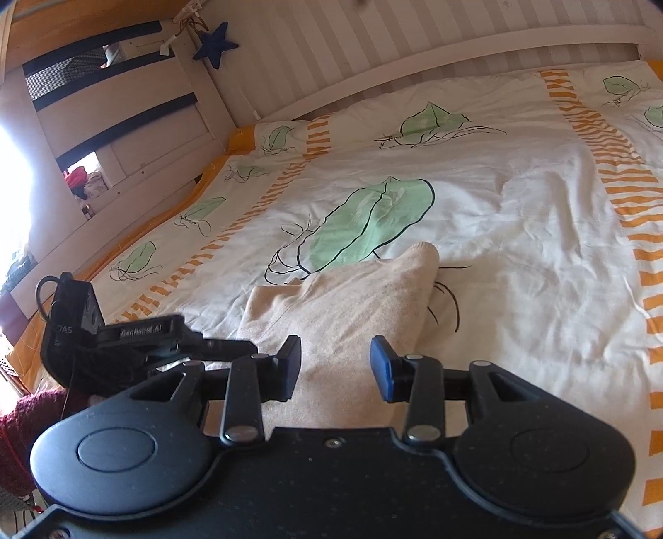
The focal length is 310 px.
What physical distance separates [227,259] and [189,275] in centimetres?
10.3

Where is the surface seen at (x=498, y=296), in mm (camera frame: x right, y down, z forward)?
(139, 21, 237)

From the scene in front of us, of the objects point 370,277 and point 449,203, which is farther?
point 449,203

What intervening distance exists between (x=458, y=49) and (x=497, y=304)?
973 mm

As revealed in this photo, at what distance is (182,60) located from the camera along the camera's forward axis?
3.571 feet

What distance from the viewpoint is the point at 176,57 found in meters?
1.058

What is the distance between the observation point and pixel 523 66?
728 millimetres

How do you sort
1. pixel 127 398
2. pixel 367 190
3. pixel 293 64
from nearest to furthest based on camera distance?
pixel 127 398, pixel 367 190, pixel 293 64

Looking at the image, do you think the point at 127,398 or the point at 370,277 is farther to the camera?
the point at 370,277

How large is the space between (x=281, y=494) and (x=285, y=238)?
57.5cm

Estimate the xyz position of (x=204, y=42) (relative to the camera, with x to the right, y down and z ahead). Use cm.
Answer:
(-61.1, -106.8, 106.0)

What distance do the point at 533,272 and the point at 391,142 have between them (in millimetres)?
705

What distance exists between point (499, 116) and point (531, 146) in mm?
266

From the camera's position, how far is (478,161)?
1.559ft

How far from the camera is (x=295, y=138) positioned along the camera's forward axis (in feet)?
3.628

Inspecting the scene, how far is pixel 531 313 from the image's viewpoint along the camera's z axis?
0.679 ft

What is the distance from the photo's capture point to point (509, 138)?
513 mm

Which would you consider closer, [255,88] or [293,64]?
[293,64]

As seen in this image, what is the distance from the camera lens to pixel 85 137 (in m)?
0.795

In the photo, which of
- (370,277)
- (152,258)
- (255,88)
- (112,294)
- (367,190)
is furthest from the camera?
(255,88)

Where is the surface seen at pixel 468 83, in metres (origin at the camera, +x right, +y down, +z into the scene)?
(0.414, -0.578, 0.767)

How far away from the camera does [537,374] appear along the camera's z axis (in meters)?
0.164

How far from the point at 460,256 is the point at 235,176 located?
931 millimetres
